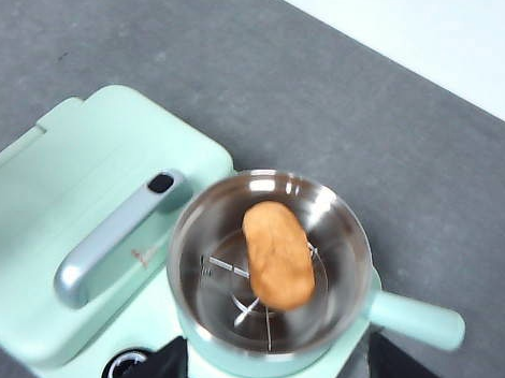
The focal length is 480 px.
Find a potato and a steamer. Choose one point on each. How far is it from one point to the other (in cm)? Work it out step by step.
Potato: at (277, 255), depth: about 36.9 cm
Steamer: at (206, 269), depth: about 40.6 cm
Difference in the image plane: about 6.1 cm
Depth difference = 40.6 - 36.9 = 3.7 cm
Distance = sqrt(difference in the image plane^2 + depth difference^2) = sqrt(6.1^2 + 3.7^2) = 7.1 cm
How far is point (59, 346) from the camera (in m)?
0.373
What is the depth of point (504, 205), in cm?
58.8
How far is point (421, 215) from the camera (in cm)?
56.9
